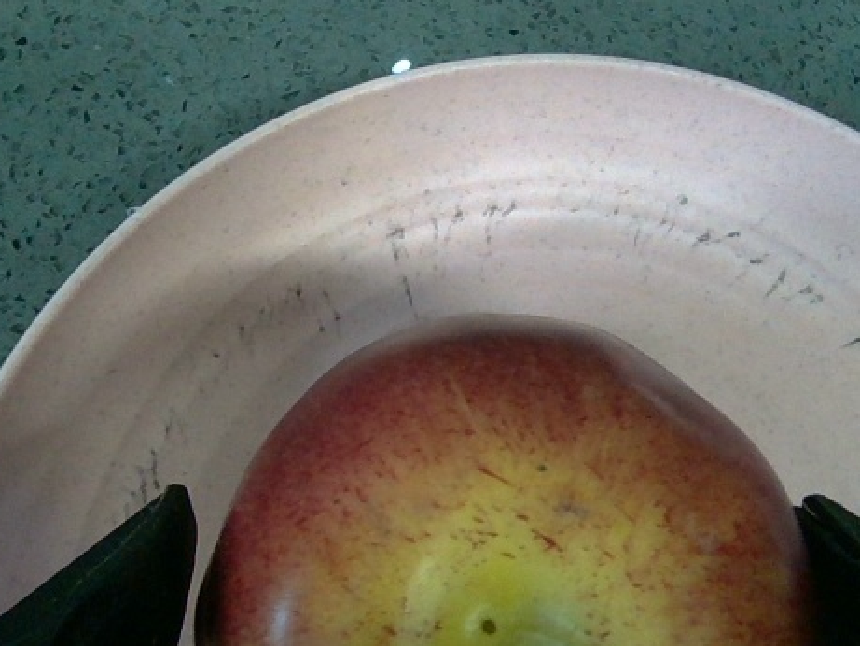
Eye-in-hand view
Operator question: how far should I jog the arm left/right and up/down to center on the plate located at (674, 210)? Roughly 4.7 cm to the right and 1.7 cm up.
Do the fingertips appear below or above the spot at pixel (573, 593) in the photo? In the photo, the fingertips are above the spot at pixel (573, 593).
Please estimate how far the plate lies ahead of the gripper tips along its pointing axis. Around 7.8 cm forward.
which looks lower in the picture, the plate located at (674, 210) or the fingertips In the picture, the fingertips appear lower than the plate located at (674, 210).
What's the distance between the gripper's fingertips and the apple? That's about 3.2 cm.
